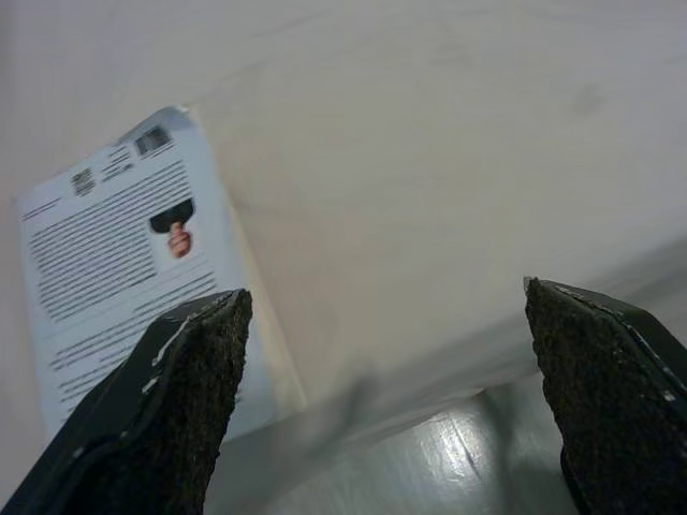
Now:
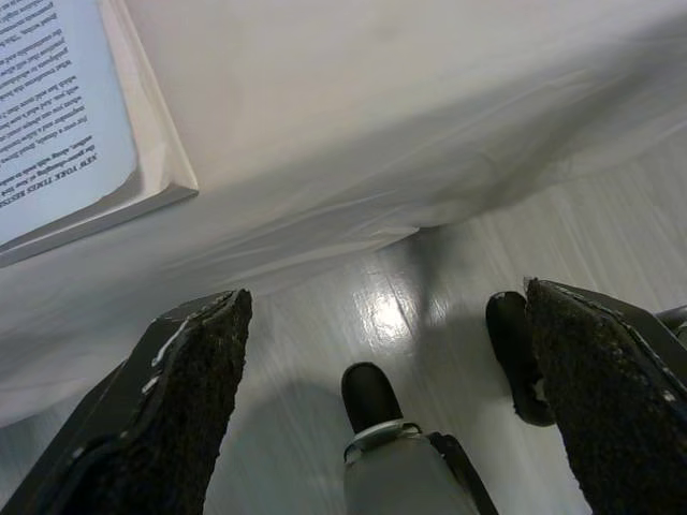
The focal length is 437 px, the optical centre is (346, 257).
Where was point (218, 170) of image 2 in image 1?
[321, 383]
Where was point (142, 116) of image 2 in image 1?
[272, 355]
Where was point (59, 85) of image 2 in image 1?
hidden
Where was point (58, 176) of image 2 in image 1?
hidden
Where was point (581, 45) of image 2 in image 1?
[613, 264]
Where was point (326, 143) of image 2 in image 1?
[406, 357]
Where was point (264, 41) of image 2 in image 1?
[356, 281]
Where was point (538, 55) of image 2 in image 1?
[577, 275]
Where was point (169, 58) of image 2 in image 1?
[286, 297]
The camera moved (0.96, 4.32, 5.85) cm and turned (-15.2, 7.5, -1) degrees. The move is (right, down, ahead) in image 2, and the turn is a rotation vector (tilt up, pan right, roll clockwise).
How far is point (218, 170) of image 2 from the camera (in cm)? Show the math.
In image 1: (321, 383)
Lens distortion: small
Corrected for the turn = (321, 383) rotated by (15.2, -7.5, 1) degrees = (264, 264)
Disparity in y = 264 - 170 = 94 px
Pixels from centre = 264 - 257 = 7 px
Depth = (focal length * move down - pixels from centre * move ahead) / disparity = (437 * 4.32 - 7 * 5.85) / 94 = (1887.84 - 40.95) / 94 = 1846.89 / 94 = 19.6 cm
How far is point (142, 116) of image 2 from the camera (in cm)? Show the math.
In image 1: (272, 355)
Lens distortion: small
Corrected for the turn = (272, 355) rotated by (15.2, -7.5, 1) degrees = (213, 237)
Disparity in y = 237 - 116 = 121 px
Pixels from centre = 237 - 257 = -20 px
Depth = (focal length * move down - pixels from centre * move ahead) / disparity = (437 * 4.32 - (-20) * 5.85) / 121 = (1887.84 - (-117)) / 121 = 2004.84 / 121 = 16.6 cm
